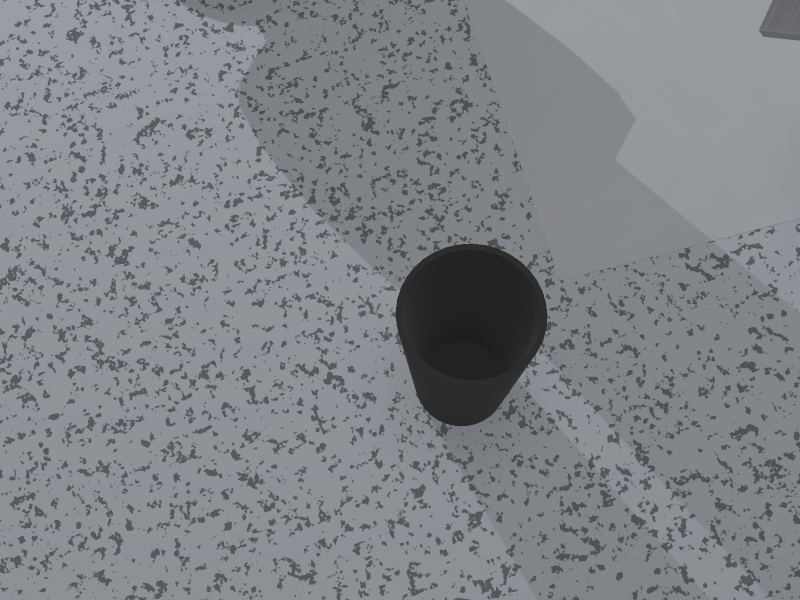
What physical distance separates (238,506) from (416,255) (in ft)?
0.548

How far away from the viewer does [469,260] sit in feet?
2.104

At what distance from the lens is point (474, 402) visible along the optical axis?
2.126 feet

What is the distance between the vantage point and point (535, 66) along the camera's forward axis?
788mm

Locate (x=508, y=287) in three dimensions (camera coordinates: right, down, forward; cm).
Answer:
(5.2, -0.6, 65.1)

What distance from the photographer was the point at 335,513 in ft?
2.290

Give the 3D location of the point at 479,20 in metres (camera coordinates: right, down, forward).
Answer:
(0.047, -0.164, 0.799)

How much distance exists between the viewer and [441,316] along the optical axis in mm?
691

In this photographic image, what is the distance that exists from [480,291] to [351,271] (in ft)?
0.330

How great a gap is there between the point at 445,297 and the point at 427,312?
12 millimetres

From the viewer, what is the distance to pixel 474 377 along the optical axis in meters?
0.719

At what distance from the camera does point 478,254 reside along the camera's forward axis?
63.5cm

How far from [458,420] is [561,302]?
0.305 feet

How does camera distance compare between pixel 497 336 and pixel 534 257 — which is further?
pixel 534 257

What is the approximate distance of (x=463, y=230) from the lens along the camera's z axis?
753 mm

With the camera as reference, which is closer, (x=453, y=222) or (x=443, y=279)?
(x=443, y=279)

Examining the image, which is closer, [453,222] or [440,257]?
[440,257]
